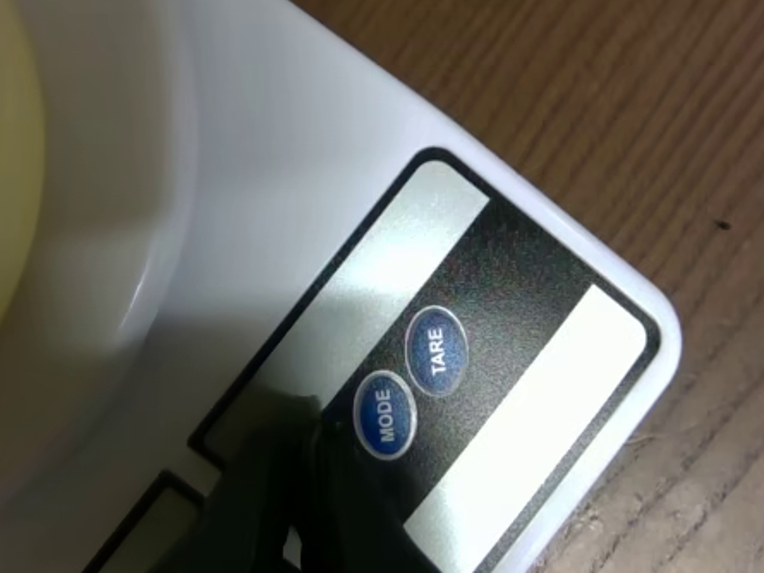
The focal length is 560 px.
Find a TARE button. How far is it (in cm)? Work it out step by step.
Pixel: (435, 333)
Endpoints: (436, 306), (436, 395)
Apparent size = 395 - 306 = 89 px
Physical size ≈ 1.5 cm
Distance = focal length · physical size / apparent size = 560 · 1.5 / 89 = 9.4 cm
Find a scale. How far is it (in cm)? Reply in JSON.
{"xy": [376, 282], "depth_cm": 9.7}
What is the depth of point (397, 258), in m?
0.097
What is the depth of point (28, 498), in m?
0.094
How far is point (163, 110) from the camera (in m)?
0.089
